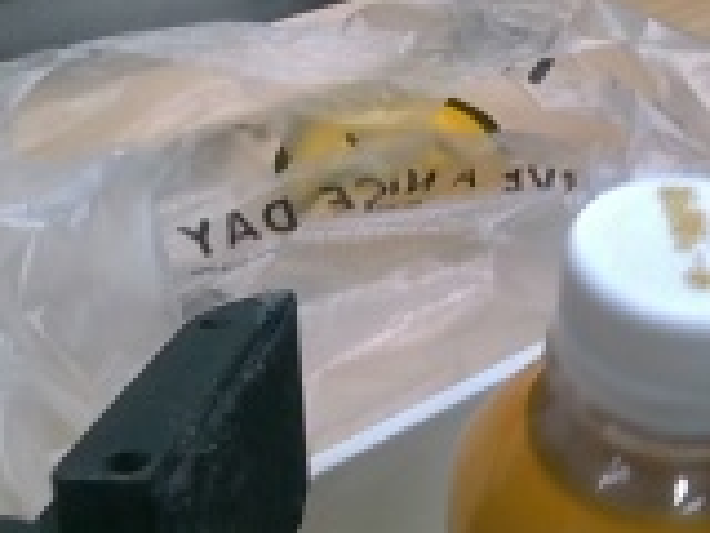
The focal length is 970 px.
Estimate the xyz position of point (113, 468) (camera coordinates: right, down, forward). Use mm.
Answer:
(-17, 15, 74)

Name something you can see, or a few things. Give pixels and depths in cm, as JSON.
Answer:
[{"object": "bottle", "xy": [663, 504], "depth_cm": 10.8}]

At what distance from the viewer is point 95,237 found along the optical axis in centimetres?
27.5

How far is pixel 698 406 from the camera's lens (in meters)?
0.101

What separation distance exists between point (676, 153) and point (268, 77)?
0.490 ft

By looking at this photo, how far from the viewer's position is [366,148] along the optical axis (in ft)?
1.230

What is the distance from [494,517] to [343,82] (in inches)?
10.45

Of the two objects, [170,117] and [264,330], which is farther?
[170,117]

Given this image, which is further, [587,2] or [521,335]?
[587,2]

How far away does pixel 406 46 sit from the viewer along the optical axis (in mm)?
362

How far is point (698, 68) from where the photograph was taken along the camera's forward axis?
0.335 meters

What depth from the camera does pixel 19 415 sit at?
0.215m

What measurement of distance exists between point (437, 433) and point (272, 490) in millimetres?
117

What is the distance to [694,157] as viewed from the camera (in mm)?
336

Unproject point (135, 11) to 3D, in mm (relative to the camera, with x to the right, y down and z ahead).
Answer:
(-422, -502, 2001)

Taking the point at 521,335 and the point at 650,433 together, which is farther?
the point at 521,335

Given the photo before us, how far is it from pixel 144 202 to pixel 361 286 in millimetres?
128

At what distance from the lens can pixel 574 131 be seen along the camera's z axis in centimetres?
37.9
